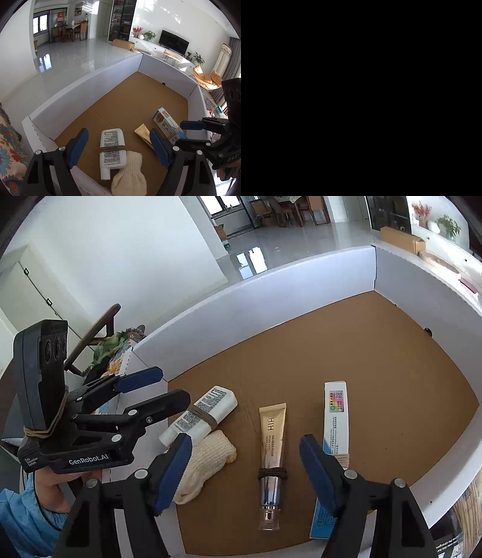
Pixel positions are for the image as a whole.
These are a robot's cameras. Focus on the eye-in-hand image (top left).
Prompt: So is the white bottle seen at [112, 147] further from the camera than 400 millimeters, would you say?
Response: no

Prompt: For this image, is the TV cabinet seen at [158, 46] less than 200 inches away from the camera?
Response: yes

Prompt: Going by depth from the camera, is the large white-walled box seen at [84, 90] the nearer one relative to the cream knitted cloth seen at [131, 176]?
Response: no

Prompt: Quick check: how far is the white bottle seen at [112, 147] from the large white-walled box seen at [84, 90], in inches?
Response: The distance is about 5.6 inches.

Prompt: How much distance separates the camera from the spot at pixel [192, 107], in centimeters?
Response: It's roughly 28.0 centimeters from the lens.

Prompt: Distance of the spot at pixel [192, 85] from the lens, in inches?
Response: It's about 12.4 inches away.

